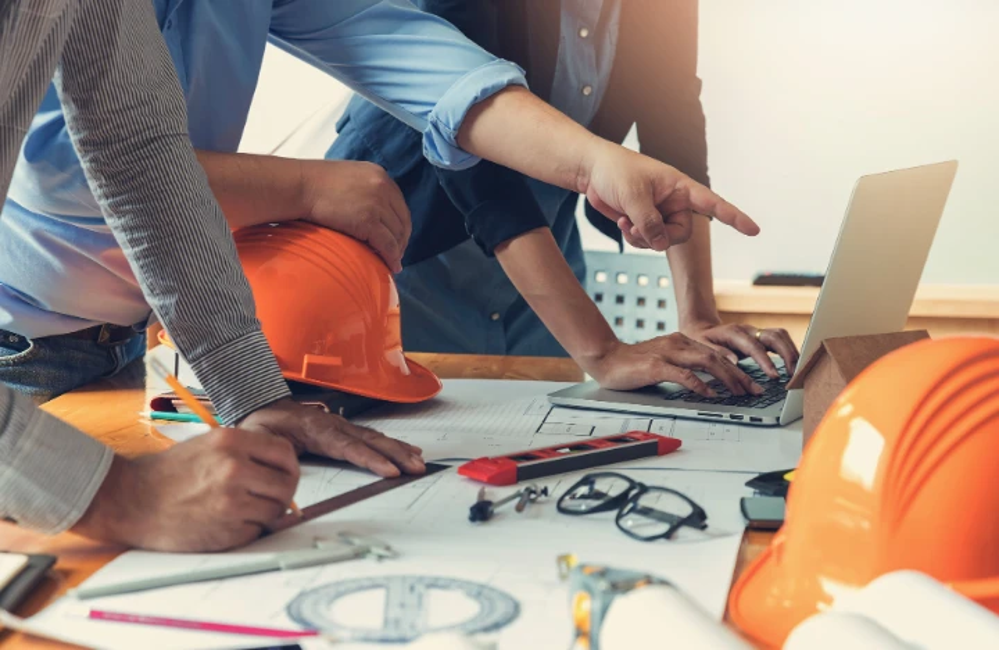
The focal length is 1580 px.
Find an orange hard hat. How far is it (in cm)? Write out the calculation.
Position in the image: (330, 313)
Edges: (250, 229), (414, 399)
Span in pixels = √((414 - 250)² + (399 - 229)²) = 236 px
Real span ≈ 21.6 cm
Distance from the camera = focal length · real span / span in pixels = 1580 · 21.6 / 236 = 144.6 cm
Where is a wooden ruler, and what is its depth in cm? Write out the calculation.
Position in the image: (351, 497)
Edges: (265, 534), (450, 465)
Span in pixels = √((450 - 265)² + (534 - 465)²) = 197 px
Real span ≈ 14.7 cm
Distance from the camera = focal length · real span / span in pixels = 1580 · 14.7 / 197 = 117.9 cm
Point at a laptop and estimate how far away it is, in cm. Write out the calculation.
Position in the image: (840, 306)
Edges: (568, 406), (956, 170)
Span in pixels = √((956 - 568)² + (406 - 170)²) = 454 px
Real span ≈ 40.4 cm
Distance from the camera = focal length · real span / span in pixels = 1580 · 40.4 / 454 = 140.6 cm
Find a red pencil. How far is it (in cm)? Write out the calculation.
Position in the image: (201, 627)
Edges: (90, 615), (318, 635)
Span in pixels = √((318 - 90)² + (635 - 615)²) = 229 px
Real span ≈ 13.9 cm
Distance from the camera = focal length · real span / span in pixels = 1580 · 13.9 / 229 = 95.9 cm
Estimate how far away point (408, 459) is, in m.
1.258
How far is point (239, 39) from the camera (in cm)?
155.5
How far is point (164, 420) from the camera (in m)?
1.430
